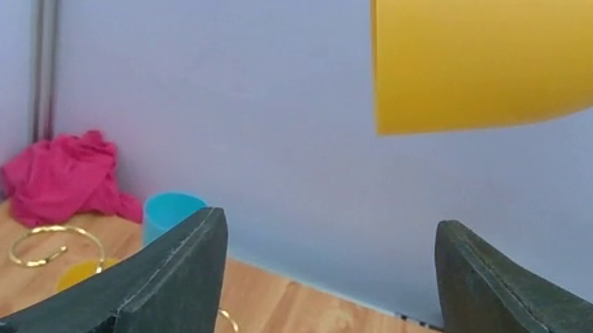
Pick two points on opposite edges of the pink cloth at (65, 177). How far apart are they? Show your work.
True size ~ 16.2 cm
Edge pixels: (2, 180), (115, 176)
Size in the image = sqrt((115 - 2)**2 + (180 - 176)**2) = 113 px
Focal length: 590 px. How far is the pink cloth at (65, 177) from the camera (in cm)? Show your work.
Distance = focal length * true size / size in the image = 590 * 16.2 / 113 = 84.6 cm
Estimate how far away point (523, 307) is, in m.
0.09
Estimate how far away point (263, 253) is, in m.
0.98
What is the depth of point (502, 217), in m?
0.86
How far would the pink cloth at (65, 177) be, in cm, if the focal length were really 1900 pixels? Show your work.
Distance = focal length * true size / size in the image = 1900 * 16.2 / 113 = 272.4 cm
